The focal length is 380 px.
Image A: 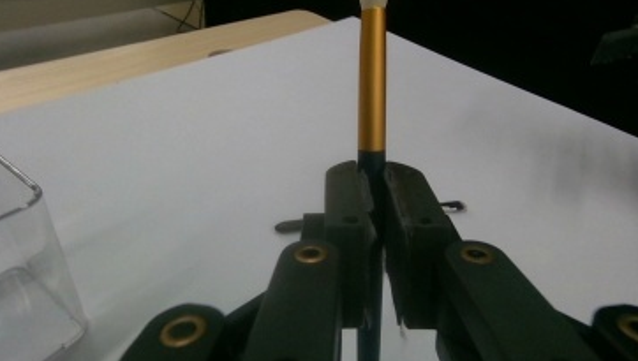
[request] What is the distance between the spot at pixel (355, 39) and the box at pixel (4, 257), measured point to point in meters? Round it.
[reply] 0.49 meters
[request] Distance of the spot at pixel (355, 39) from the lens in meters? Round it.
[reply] 0.54 meters
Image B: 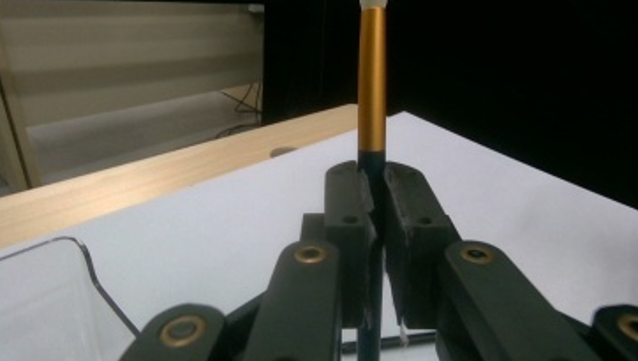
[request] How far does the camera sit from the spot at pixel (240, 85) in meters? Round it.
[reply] 1.91 meters
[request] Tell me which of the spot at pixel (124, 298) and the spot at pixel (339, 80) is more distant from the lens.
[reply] the spot at pixel (339, 80)
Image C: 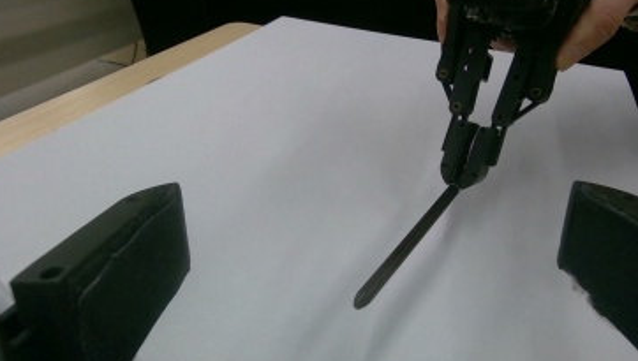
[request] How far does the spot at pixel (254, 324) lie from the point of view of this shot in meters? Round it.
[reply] 0.20 meters
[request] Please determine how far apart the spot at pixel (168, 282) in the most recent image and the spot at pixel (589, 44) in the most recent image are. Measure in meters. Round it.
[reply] 0.22 meters
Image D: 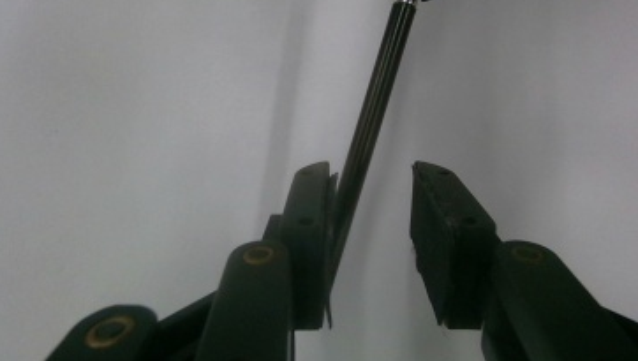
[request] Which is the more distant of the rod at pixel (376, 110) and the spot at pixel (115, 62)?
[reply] the spot at pixel (115, 62)
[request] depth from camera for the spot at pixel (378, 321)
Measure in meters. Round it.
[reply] 0.15 meters
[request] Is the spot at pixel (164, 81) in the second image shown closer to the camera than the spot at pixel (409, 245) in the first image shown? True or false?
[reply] false
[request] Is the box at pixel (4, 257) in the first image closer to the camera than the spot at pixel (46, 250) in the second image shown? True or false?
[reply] true
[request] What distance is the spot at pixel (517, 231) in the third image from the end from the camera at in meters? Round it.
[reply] 0.39 meters
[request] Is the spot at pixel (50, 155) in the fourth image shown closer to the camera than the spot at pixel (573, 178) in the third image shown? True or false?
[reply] true
